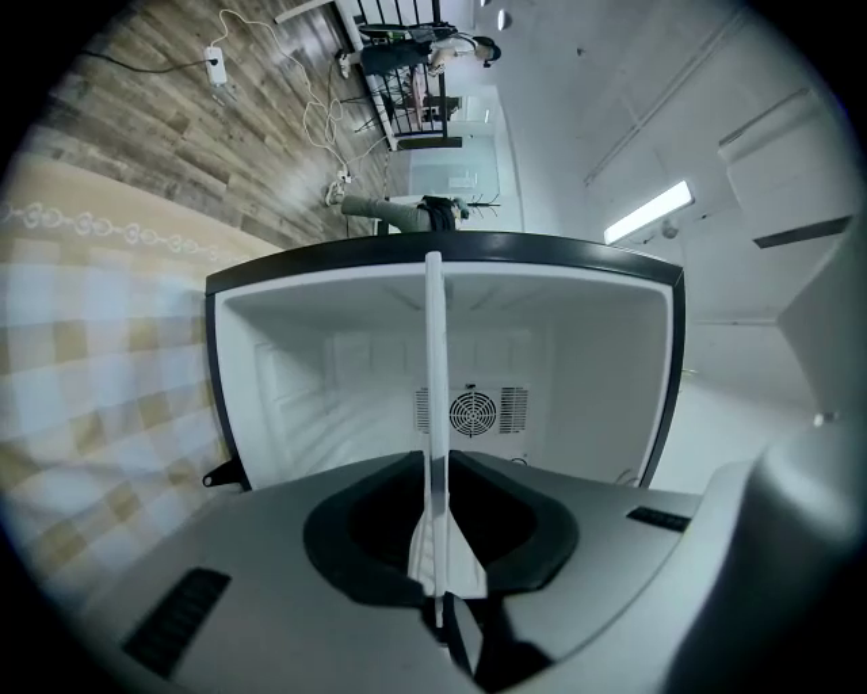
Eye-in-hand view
### Quick check: width of the fan grille? Answer in cm. Leave out the unit.
8

